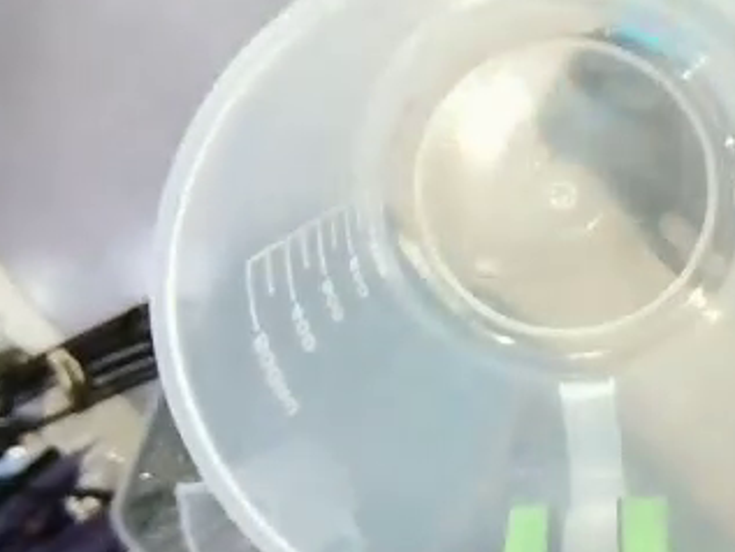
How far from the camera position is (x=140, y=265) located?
200.0 cm

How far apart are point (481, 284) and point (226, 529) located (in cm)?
51.5

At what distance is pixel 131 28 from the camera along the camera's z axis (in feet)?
6.26

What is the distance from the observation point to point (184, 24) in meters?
1.83

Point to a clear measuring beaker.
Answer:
(548,267)

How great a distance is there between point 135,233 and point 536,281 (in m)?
1.91

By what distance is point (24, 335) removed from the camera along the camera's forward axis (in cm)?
226.8

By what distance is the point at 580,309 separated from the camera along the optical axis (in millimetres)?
185

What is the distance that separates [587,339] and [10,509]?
186.7cm

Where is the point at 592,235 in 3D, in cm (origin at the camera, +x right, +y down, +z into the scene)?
(4.9, -0.9, 18.1)

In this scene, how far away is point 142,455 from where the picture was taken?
617mm

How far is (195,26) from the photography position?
71.36 inches

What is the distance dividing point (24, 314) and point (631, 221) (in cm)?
232.4

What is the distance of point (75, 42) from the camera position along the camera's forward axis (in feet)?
6.61

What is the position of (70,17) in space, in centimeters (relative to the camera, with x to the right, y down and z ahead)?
(-77.4, -65.6, 201.0)
